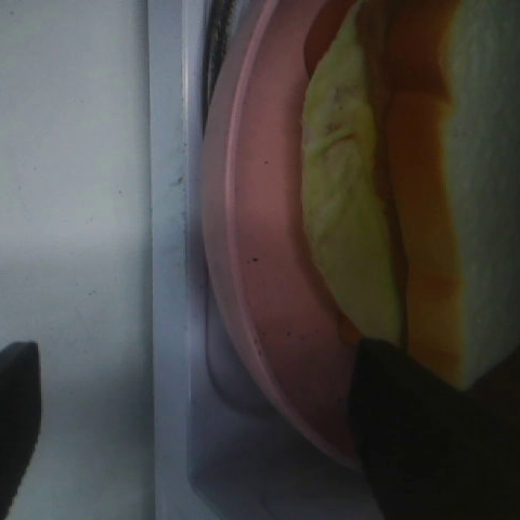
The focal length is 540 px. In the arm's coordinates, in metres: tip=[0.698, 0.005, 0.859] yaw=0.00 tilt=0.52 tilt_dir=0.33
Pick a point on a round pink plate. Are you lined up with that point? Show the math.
Round pink plate: at (277, 308)
Going straight down, the gripper lands at: (58, 266)
Error right in the image ≈ 0.064 m
Error up in the image ≈ -0.009 m
Image right, in the arm's axes = (cos(yaw), sin(yaw)) = (cos(0.00), sin(0.00)) = (1.000, 0.000)
Image up, in the arm's axes = (-sin(yaw), cos(yaw)) = (0.000, 1.000)
Move = error right × image right + error up × image up = 0.064 × (1.000, 0.000) + (-0.009) × (0.000, 1.000) = (0.064, -0.009) m
New position = tip + move = (0.698, 0.005) + (0.064, -0.009) = (0.762, -0.004) m
Distance to move = √(0.064² + (-0.009)²) = 0.065 m
Lined up (within 0.02 m)? 0.065 ≥ 0.02, so no
